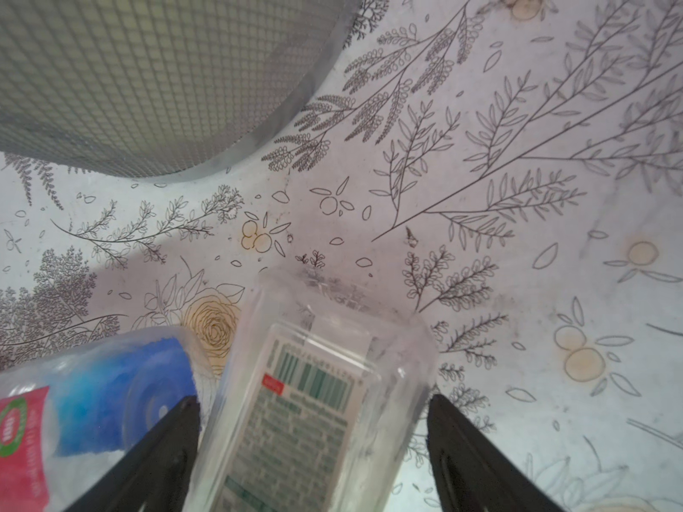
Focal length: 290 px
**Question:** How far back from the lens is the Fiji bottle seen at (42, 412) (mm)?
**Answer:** Around 83 mm.

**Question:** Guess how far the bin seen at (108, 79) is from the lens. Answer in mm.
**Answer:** Around 71 mm.

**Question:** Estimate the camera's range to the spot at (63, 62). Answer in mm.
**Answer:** Around 61 mm.

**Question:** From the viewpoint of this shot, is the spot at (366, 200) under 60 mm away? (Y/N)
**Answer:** N.

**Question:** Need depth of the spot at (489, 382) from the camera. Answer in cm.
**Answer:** Around 12.3 cm.

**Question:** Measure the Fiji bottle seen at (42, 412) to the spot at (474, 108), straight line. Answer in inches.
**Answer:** Around 7.3 in.

